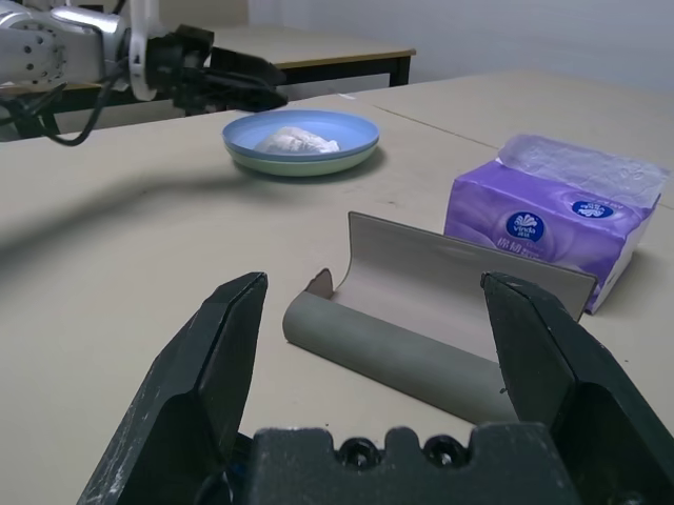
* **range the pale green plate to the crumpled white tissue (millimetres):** 35
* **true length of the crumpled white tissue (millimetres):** 79
